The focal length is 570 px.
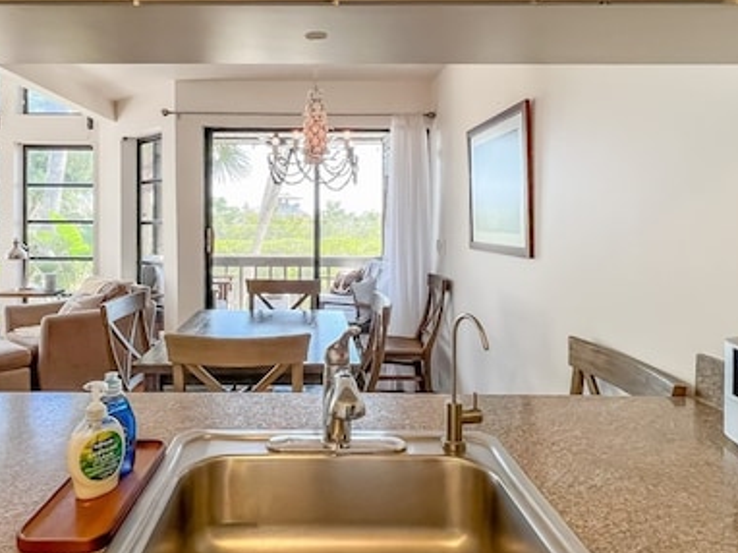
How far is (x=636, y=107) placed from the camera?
1.68 metres

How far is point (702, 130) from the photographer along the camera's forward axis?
4.60ft

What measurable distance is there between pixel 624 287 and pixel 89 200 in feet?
17.7

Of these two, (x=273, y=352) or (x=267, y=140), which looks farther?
(x=267, y=140)

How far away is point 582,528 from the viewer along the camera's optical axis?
2.68 feet

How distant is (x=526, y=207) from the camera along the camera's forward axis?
2.53m

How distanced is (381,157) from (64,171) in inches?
130

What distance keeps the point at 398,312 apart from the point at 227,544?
3.84 meters

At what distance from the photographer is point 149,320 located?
12.9 feet

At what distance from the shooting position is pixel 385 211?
4924 mm

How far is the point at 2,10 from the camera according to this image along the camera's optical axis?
2.72ft

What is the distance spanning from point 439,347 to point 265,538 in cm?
363

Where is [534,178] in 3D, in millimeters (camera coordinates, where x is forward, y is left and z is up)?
(2475, -690, 420)

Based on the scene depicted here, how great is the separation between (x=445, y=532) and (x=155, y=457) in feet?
1.74

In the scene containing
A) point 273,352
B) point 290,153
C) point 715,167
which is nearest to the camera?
point 715,167

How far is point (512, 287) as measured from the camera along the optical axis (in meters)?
2.80

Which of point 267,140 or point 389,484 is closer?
point 389,484

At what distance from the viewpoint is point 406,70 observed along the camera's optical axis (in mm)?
4614

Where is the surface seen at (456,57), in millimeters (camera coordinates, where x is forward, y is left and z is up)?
(1192, -179, 461)

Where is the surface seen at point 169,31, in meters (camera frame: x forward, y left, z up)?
(0.96, 0.36, 0.43)

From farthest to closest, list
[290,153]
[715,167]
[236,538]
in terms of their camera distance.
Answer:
[290,153], [715,167], [236,538]

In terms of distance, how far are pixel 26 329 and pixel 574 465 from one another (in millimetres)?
4680

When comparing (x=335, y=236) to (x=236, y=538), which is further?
(x=335, y=236)
